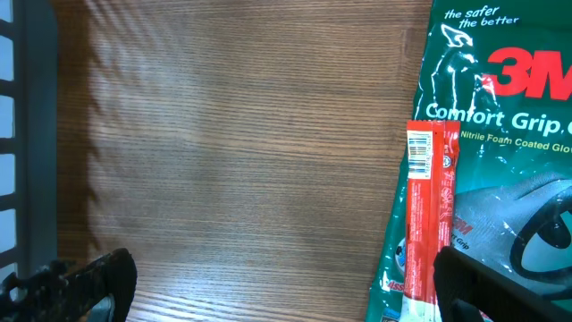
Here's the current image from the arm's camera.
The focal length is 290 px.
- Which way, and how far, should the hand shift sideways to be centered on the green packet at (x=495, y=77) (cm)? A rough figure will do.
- Estimate: 13 cm to the right.
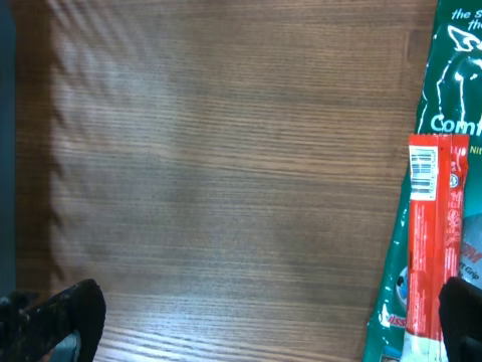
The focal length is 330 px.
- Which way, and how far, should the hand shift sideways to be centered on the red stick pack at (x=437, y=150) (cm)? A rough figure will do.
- Estimate: 10 cm to the right.
